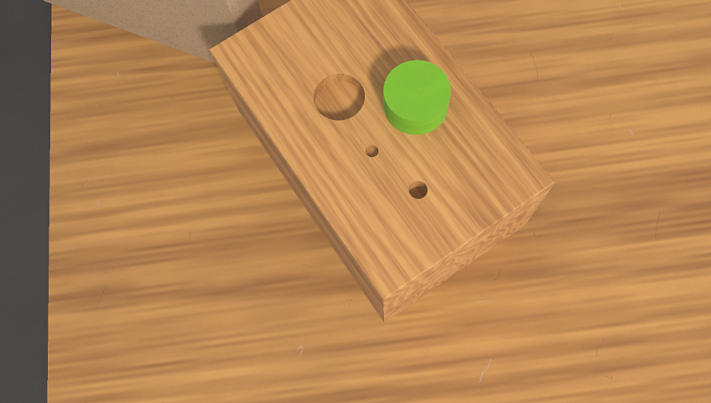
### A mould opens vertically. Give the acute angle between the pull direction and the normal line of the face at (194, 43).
roughly 90 degrees

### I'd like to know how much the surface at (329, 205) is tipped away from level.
roughly 0 degrees

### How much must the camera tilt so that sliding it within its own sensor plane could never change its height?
roughly 18 degrees

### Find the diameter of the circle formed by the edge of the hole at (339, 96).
roughly 2 cm

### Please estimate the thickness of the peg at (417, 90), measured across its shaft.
roughly 3 cm

